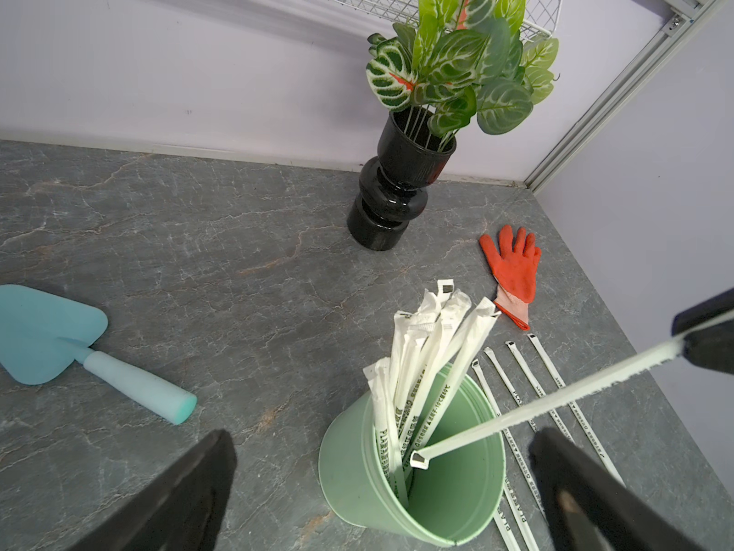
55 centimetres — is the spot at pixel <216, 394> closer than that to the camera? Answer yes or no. Yes.
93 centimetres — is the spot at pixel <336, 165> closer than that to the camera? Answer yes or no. Yes.
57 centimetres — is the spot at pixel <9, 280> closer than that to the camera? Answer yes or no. Yes.
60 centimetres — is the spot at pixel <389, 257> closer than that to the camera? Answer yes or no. Yes.
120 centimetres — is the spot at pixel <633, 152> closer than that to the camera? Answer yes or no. Yes.
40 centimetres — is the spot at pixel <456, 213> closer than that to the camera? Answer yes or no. No.
